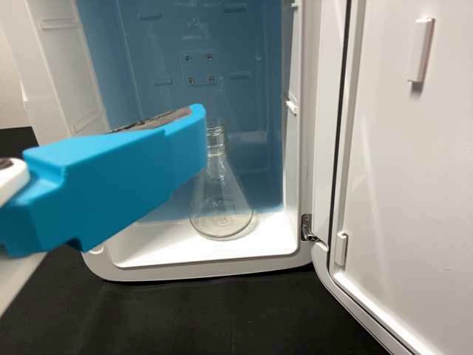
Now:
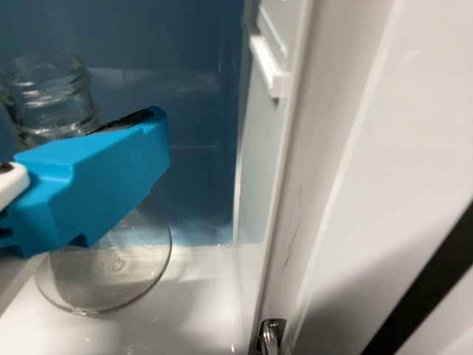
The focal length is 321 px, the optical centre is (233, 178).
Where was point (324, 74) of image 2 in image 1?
[306, 105]
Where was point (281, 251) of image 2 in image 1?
[303, 173]
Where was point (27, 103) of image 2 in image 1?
[208, 130]
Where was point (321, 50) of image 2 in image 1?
[304, 100]
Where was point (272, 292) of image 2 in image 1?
[302, 197]
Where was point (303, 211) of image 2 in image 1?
[308, 153]
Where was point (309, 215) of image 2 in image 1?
[310, 154]
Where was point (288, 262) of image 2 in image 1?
[306, 178]
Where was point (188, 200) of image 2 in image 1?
[259, 194]
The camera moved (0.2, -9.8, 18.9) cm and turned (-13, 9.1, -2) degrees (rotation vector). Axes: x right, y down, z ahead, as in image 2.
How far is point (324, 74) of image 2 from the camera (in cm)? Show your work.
In image 1: (306, 105)
Lens distortion: small
With the camera's turn undone = (306, 105) rotated by (13, -9.1, 2) degrees = (261, 28)
Disparity in x = 261 − 324 = -63 px
Pixels from centre = 261 − 233 = 28 px
Depth = (focal length × move right − pixels from centre × move ahead) ÷ disparity = (321 × 0.2 − 28 × 18.9) ÷ (-63) = (64.2 − 529.2) ÷ (-63) = -465 ÷ (-63) = 7.4 cm
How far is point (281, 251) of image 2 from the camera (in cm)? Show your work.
In image 1: (303, 173)
Lens distortion: small
With the camera's turn undone = (303, 173) rotated by (13, -9.1, 2) degrees = (253, 101)
Disparity in y = 101 − 251 = -150 px
Pixels from centre = 101 − 178 = -77 px
Depth = (focal length × move down − pixels from centre × move ahead) ÷ disparity = (321 × (-9.8) − (-77) × 18.9) ÷ (-150) = (-3145.8 − (-1455.3)) ÷ (-150) = -1690.5 ÷ (-150) = 11.3 cm
